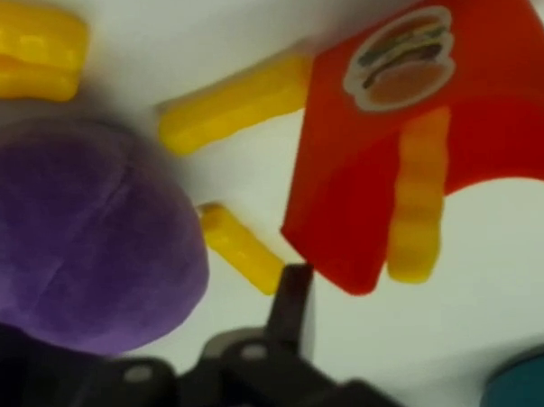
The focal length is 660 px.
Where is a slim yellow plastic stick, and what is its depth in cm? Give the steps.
Position in the image: (419, 188)
Edges: (395, 192), (443, 197)
Span in pixels = sqrt((443 - 395)**2 + (197 - 192)**2) = 48 px
Real span ~ 1.2 cm
Distance from the camera = focal length * real span / span in pixels = 660 * 1.2 / 48 = 16.5 cm
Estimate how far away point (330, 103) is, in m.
0.176
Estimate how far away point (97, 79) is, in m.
0.208
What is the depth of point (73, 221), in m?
0.190
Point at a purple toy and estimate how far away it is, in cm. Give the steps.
Position in the image: (54, 227)
Edges: (23, 331), (108, 125)
Span in pixels = sqrt((108 - 23)**2 + (331 - 125)**2) = 223 px
Real span ~ 6.7 cm
Distance from the camera = focal length * real span / span in pixels = 660 * 6.7 / 223 = 19.8 cm
